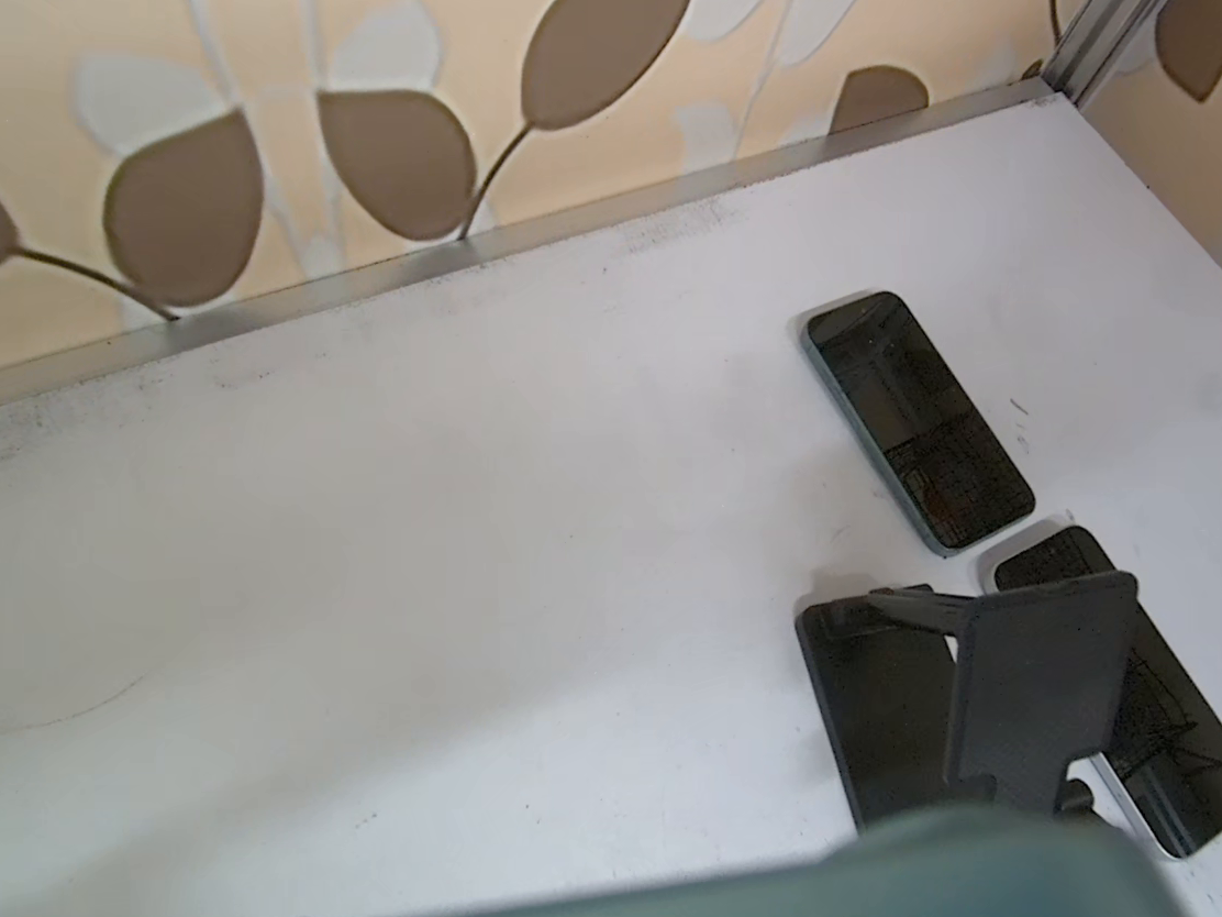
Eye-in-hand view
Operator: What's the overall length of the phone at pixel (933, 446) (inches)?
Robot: 5.7 in
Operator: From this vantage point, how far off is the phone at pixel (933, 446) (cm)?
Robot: 39.5 cm
